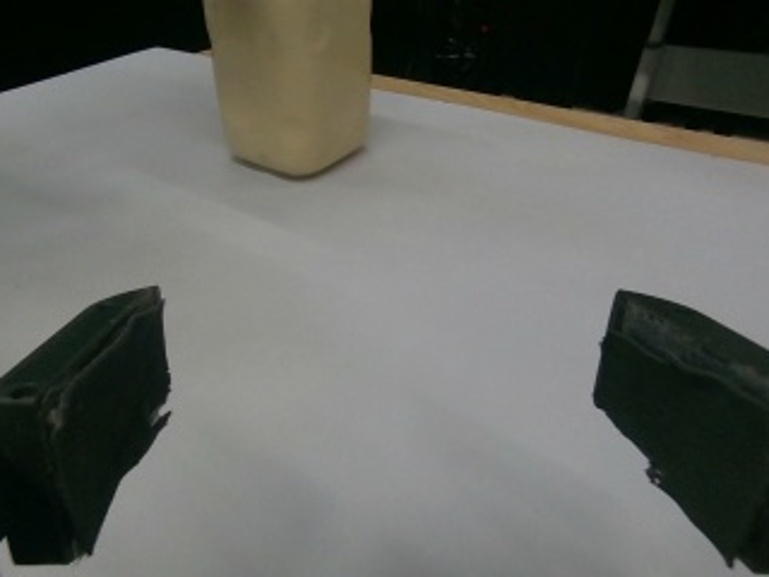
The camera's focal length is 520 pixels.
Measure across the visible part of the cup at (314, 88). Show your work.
True span ≈ 9.9 cm
Edge pixels: (217, 88), (371, 88)
Span in pixels = 371 − 217 = 154 px
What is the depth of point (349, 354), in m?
0.220
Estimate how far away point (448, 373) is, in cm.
20.9
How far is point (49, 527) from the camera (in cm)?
6.5
